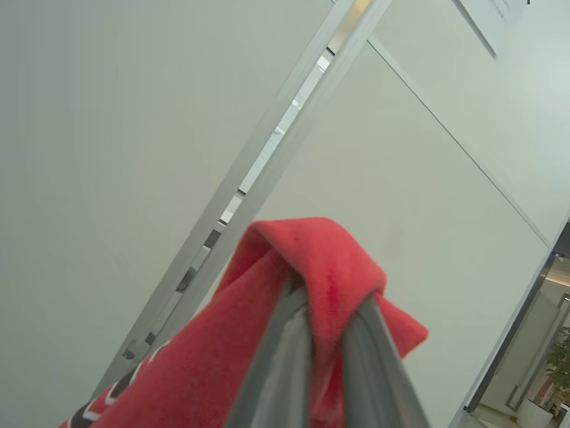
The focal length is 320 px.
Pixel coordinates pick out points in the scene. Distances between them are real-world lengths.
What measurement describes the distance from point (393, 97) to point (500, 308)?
75.4 cm

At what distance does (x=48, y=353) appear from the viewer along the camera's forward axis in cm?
57.1

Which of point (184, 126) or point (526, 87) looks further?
point (526, 87)

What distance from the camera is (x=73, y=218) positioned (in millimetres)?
544

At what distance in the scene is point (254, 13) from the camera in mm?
569

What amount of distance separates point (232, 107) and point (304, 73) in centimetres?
15.3

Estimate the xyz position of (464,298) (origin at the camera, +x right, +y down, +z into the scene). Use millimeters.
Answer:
(516, 245, 876)

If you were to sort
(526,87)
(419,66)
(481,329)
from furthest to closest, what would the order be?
(481,329) → (526,87) → (419,66)

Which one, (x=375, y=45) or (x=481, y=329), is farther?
(x=481, y=329)

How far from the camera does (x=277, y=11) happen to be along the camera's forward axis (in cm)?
58.1

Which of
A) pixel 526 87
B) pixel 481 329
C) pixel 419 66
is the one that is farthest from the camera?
pixel 481 329

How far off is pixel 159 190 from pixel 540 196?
1.029m

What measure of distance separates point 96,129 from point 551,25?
108.8 cm

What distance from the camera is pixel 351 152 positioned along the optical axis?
66.8 cm

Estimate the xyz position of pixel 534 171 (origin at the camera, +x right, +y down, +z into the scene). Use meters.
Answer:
(0.722, -0.122, 0.861)

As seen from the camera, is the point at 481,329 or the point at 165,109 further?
the point at 481,329

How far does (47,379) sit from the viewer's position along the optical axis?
0.578 m

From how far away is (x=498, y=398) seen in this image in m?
3.396

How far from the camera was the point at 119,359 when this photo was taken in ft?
2.027

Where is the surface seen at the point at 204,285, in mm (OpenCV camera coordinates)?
(-156, 140, 645)

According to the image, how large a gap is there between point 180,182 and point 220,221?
102 mm

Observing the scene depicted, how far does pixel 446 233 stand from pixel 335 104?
0.450 metres

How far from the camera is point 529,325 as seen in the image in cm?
334.1
